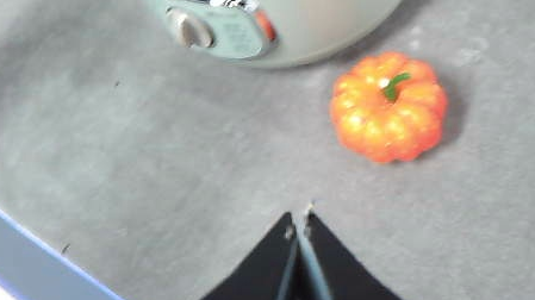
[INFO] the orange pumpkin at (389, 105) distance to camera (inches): 14.7
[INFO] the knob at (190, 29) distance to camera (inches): 15.7
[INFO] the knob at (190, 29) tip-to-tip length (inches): 1.6
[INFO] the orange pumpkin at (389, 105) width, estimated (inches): 3.0
